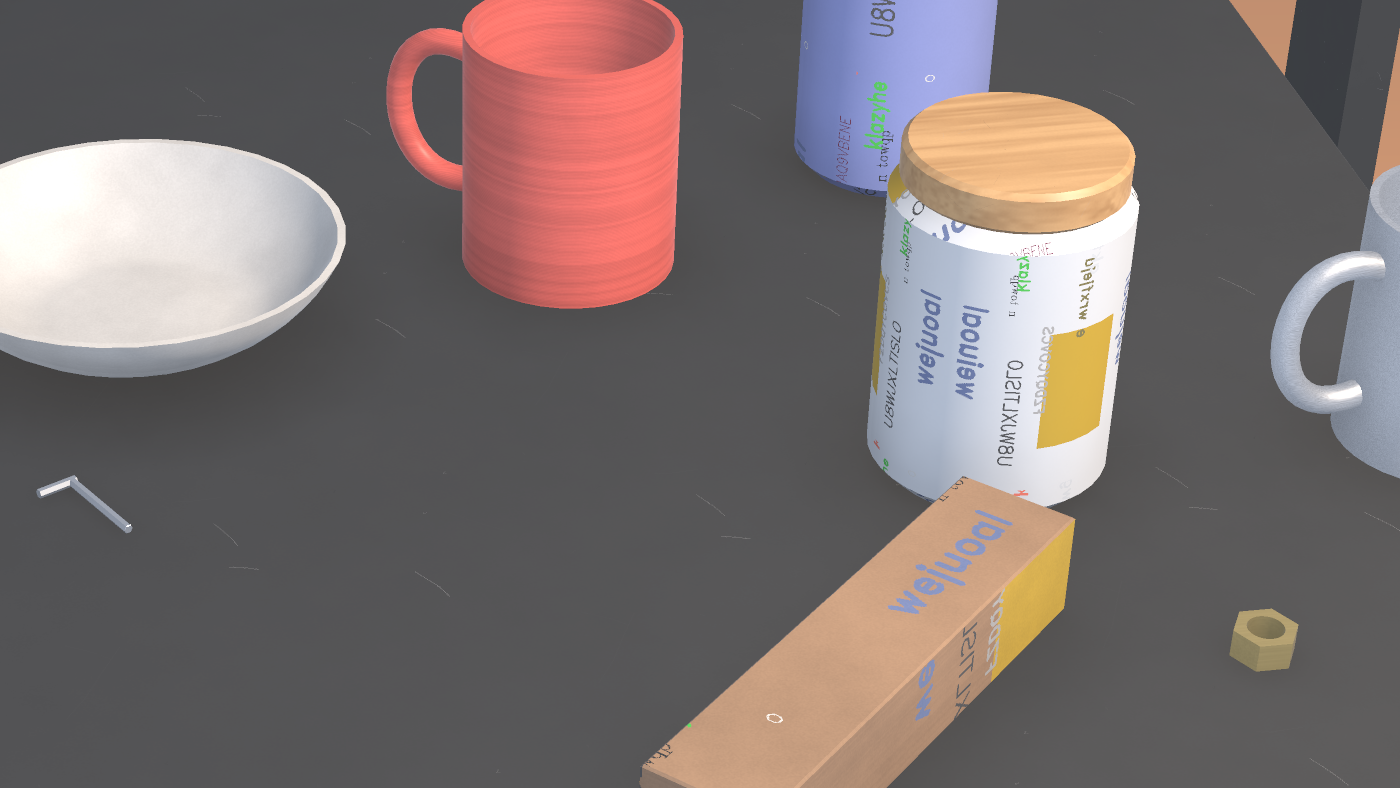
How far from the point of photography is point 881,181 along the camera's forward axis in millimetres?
1245

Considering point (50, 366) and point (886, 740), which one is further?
point (50, 366)

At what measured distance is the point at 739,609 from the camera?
1.010 meters

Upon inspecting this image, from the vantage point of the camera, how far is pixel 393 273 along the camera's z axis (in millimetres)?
1187

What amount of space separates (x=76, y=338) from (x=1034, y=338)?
0.355 m

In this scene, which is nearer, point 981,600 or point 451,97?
point 981,600

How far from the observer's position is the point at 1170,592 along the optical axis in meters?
1.028

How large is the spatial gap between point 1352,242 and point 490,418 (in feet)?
1.212

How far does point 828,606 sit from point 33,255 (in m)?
0.382

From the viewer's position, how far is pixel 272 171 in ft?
3.877

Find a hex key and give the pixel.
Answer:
(88, 497)

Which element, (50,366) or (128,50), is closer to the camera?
(50,366)

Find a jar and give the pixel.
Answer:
[1002, 297]

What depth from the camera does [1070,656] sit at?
0.996 meters

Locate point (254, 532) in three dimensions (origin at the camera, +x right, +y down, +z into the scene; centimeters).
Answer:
(-14.9, 4.6, 103.6)

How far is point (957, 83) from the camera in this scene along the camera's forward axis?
123.0 cm

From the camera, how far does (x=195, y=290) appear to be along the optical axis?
3.812 ft

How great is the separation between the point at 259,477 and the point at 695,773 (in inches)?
9.89

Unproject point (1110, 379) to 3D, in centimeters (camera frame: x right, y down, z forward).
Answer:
(14.0, -0.5, 105.3)
